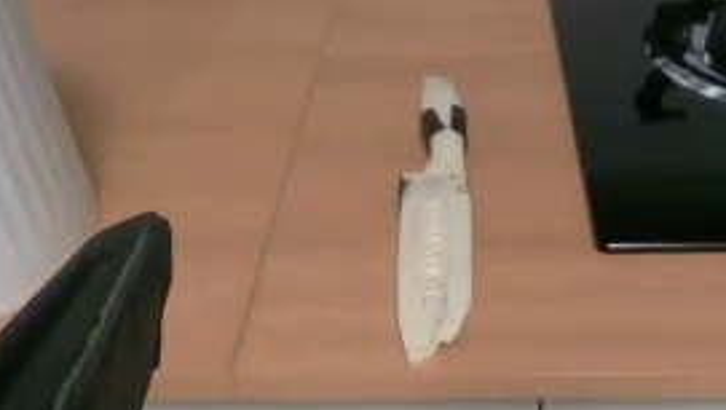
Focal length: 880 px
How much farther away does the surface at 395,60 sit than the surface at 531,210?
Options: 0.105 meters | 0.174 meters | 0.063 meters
0.174 meters
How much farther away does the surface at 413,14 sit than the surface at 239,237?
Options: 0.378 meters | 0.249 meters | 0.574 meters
0.249 meters
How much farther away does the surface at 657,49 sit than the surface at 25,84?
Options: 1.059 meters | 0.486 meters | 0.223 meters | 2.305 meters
0.223 meters
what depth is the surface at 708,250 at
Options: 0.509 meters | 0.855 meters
0.509 meters
